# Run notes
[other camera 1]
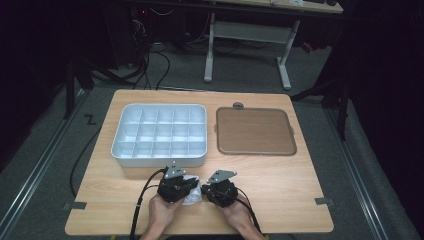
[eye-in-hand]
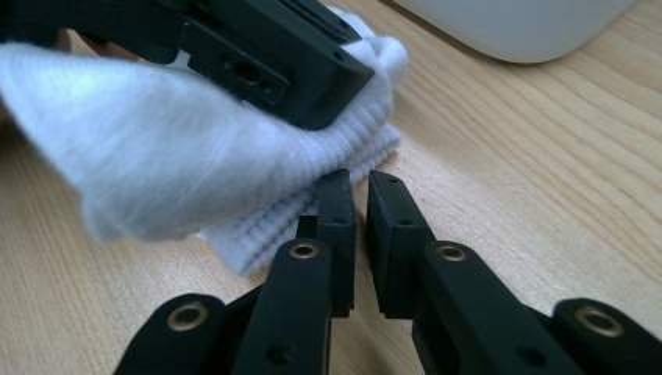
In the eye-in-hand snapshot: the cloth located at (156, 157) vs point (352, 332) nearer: The cloth located at (156, 157)
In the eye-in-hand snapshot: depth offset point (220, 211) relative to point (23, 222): -3.8 centimeters
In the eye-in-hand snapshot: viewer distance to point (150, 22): 7.3 centimeters
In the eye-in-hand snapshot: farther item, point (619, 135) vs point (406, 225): Point (619, 135)
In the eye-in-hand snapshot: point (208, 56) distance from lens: 7.8 centimeters
